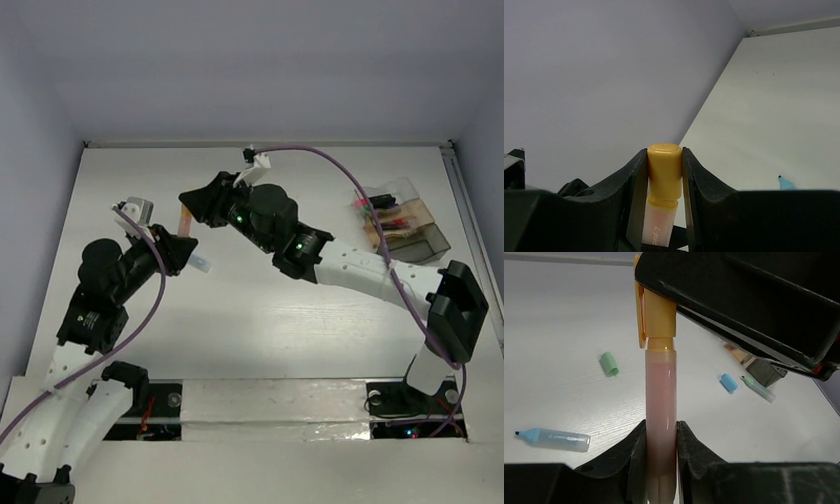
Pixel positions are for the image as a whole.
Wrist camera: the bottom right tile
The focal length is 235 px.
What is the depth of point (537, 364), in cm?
39.0
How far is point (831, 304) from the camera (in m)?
0.081
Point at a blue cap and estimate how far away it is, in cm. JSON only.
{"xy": [727, 383], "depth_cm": 54.5}
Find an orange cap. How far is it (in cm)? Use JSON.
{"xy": [660, 315], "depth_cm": 10.0}
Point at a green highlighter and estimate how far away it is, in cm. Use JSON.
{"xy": [759, 388], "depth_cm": 59.4}
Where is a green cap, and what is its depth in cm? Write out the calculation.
Location: (608, 363)
Endpoints: (604, 353), (613, 376)
Apparent size = sqrt((613 - 604)^2 + (376 - 353)^2) = 25 px
True size ≈ 4.5 cm
Depth = focal length * true size / apparent size = 235 * 4.5 / 25 = 42.3 cm
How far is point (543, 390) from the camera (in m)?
0.375
